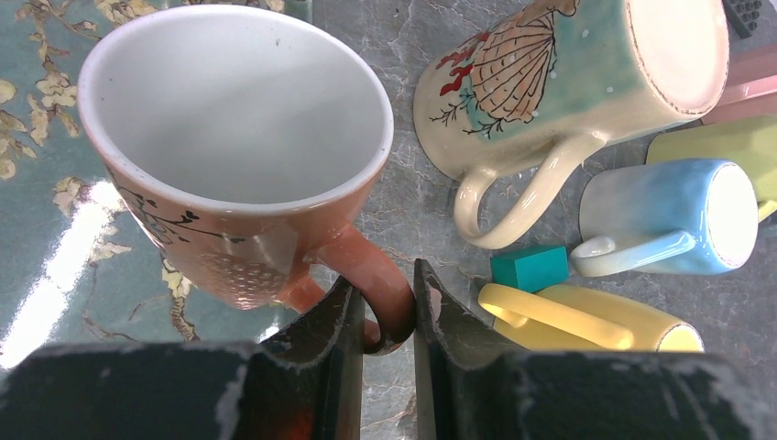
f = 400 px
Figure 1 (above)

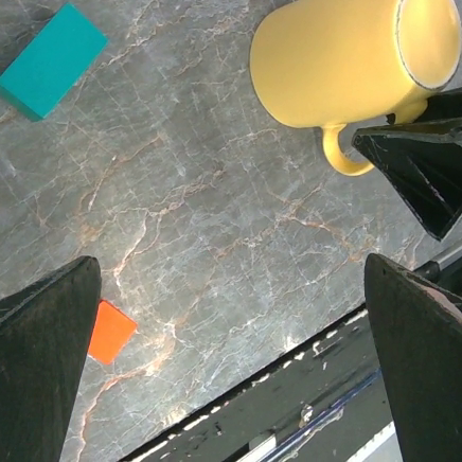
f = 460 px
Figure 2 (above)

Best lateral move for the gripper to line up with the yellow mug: right.
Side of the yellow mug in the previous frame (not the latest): right.
